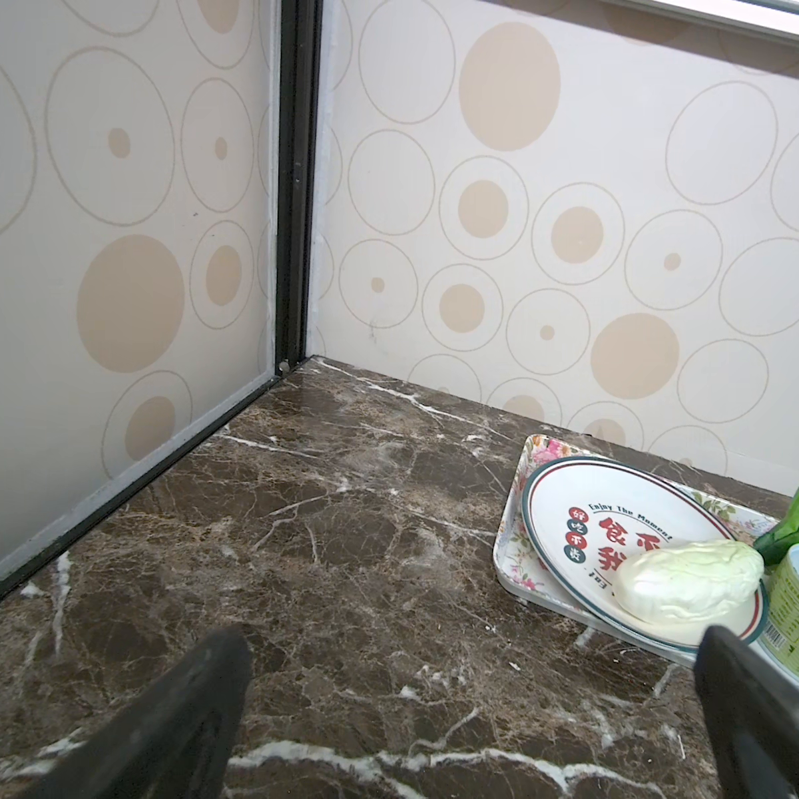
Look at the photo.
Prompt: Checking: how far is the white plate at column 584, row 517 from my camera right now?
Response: 40.4 cm.

